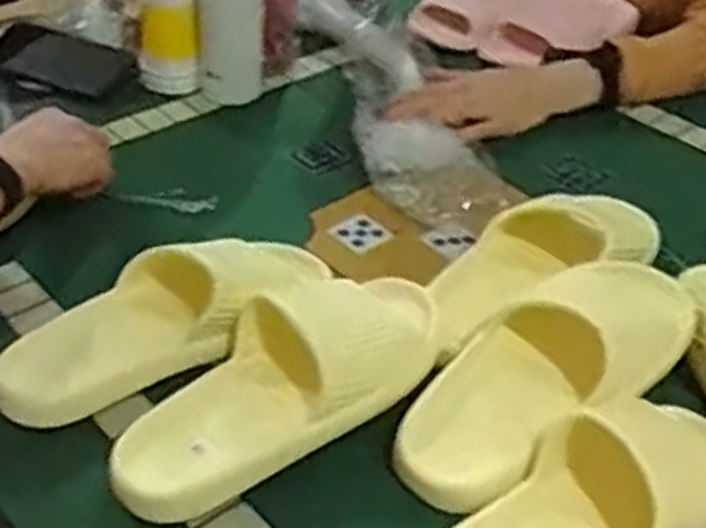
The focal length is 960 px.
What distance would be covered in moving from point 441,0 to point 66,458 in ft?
2.345

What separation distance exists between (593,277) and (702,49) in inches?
16.14

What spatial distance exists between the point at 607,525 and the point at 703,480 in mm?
80

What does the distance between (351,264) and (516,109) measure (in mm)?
281

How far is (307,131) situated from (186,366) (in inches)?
13.87

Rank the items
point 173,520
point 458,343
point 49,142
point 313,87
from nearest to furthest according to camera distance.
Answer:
point 173,520
point 458,343
point 49,142
point 313,87

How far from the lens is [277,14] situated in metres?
1.011

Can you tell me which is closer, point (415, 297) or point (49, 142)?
point (415, 297)

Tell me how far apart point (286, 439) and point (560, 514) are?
6.74 inches

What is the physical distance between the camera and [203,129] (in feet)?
3.050

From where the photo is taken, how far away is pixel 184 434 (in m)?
0.603

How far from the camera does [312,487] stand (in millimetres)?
600

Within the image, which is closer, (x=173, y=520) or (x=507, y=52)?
(x=173, y=520)

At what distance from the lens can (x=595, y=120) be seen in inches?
38.44

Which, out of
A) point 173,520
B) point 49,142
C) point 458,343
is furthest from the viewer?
point 49,142

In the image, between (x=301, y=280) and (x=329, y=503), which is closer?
(x=329, y=503)

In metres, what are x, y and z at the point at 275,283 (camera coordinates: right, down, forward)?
(-0.055, 0.014, 0.684)

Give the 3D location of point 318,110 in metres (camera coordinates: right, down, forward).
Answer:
(-0.035, -0.156, 0.979)

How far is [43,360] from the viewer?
63.9 cm

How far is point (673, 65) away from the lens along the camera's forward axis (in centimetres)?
99.3

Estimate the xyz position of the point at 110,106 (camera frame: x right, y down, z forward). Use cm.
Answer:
(-25.6, -16.7, 100.3)

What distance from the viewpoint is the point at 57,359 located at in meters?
0.643

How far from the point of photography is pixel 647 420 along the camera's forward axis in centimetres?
62.4
